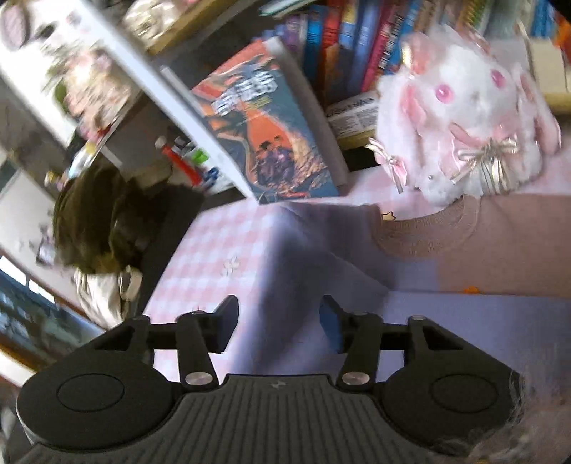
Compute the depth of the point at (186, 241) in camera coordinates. about 56.5 centimetres
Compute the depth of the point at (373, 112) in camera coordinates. about 32.0 centimetres
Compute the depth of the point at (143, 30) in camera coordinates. about 26.7 centimetres
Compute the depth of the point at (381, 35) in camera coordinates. about 25.4 centimetres
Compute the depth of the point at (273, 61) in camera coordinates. about 24.8 centimetres
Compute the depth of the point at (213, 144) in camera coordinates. about 40.5 centimetres
